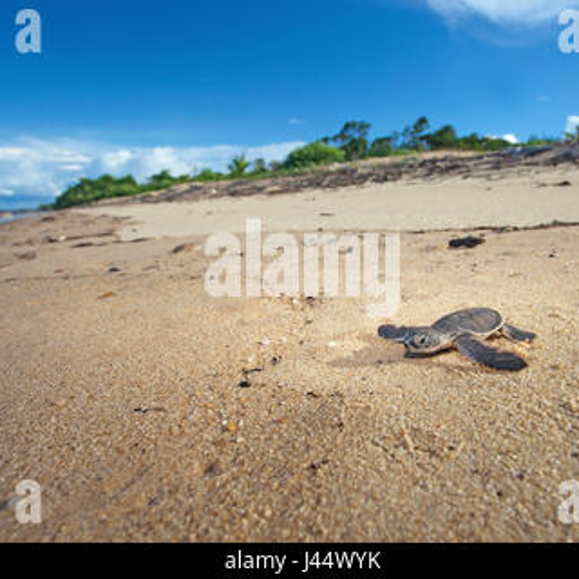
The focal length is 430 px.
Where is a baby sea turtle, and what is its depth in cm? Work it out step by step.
Pixel: (462, 337)
Opposite edges: (379, 332), (532, 339)
Size in pixels = sqrt((532 - 379)^2 + (339 - 332)^2) = 153 px
Actual size: about 9.0 cm
Depth = focal length * actual size / size in pixels = 430 * 9.0 / 153 = 25.3 cm
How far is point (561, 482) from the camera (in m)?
0.160
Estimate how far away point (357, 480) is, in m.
0.168
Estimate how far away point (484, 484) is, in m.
0.163
